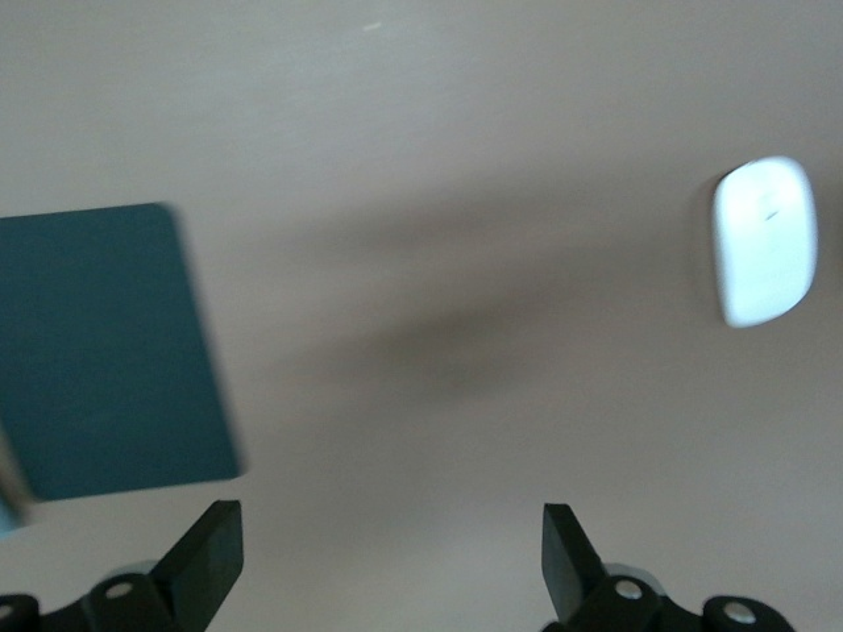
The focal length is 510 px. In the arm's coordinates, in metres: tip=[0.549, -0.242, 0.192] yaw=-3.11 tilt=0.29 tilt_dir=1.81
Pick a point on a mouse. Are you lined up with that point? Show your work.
Mouse: pixel (764, 240)
Where the gripper would land: (392, 308)
Error right in the image ≈ 0.246 m
Error up in the image ≈ 0.043 m
Image right, in the arm's axes = (cos(yaw), sin(yaw)) = (cos(-3.11), sin(-3.11)) = (-1.000, -0.032)
Image up, in the arm's axes = (-sin(yaw), cos(yaw)) = (0.032, -1.000)
Move = error right * image right + error up * image up = 0.246 * (-1.000, -0.032) + 0.043 * (0.032, -1.000) = (-0.245, -0.051) m
Goal = tip + move = (0.549, -0.242) + (-0.245, -0.051) = (0.304, -0.293) m
Length of the move = sqrt((-0.245)^2 + (-0.051)^2) = 0.250 m
Lined up (within 0.02 m)? 0.250 >= 0.02, so no
